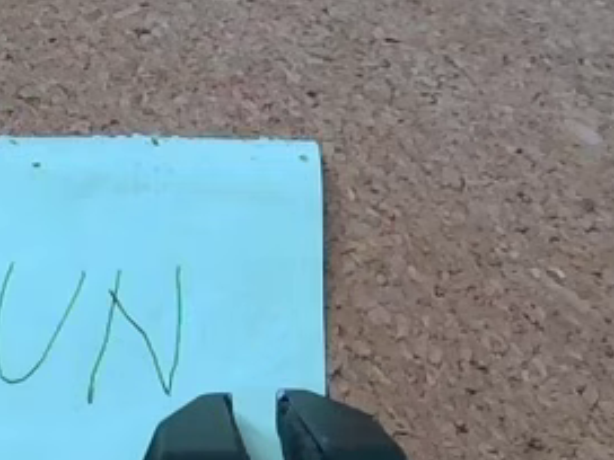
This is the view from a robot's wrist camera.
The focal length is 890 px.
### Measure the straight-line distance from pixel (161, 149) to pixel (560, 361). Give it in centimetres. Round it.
about 6cm

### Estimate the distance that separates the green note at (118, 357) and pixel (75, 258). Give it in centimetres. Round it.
about 2cm

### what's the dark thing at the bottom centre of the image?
It's the two fingers of the gripper.

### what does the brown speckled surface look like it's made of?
Cork or pressed cork board

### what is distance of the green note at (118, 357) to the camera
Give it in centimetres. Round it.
about 11cm

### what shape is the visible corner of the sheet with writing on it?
It's a roughly square, right-angled corner.

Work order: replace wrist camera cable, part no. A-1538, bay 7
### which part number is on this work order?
The part number is A-1538.

